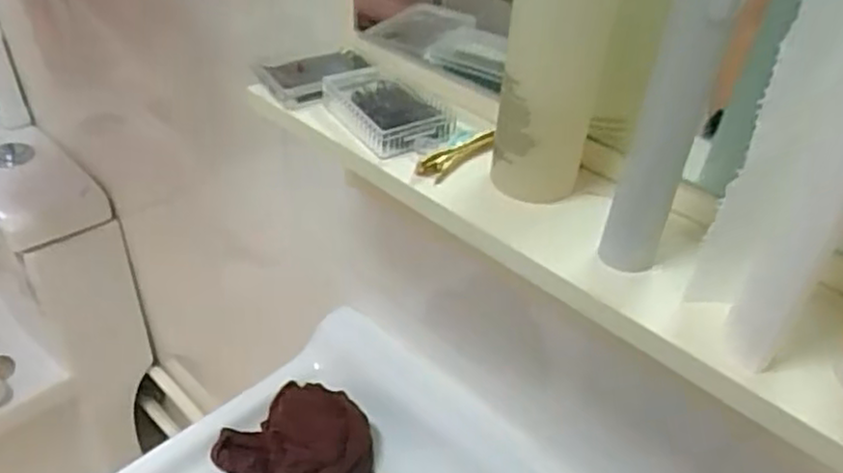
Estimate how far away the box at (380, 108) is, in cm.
43.8
